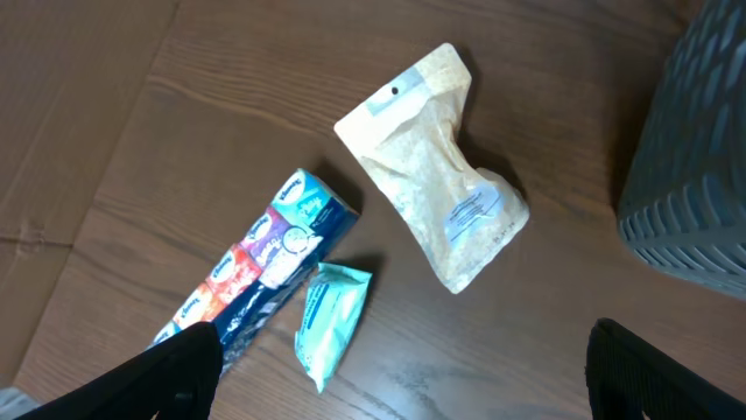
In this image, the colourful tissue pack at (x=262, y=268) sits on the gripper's left.
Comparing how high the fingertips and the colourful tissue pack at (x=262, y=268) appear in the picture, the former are lower.
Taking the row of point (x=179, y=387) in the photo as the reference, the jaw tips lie above it.
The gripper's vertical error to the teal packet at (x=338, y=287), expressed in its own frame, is 16.1 cm down.
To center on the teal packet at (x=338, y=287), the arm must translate left.
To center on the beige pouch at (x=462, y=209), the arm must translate right.
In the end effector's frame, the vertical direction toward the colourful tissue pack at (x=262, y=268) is down.
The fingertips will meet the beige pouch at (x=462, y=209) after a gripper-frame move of 8.2 cm right, 8.6 cm down and 25.4 cm forward.
